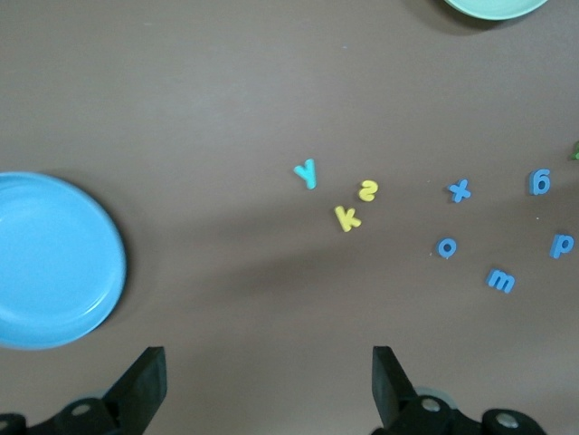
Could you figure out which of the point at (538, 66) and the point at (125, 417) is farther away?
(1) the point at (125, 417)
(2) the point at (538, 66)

2

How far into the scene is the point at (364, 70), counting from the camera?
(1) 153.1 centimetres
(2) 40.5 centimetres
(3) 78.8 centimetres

2

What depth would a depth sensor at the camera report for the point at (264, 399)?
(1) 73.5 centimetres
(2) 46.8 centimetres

2

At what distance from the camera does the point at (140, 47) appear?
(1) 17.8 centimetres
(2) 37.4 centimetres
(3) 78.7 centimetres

2

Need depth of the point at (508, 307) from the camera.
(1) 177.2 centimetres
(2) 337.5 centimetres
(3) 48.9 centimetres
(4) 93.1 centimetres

3

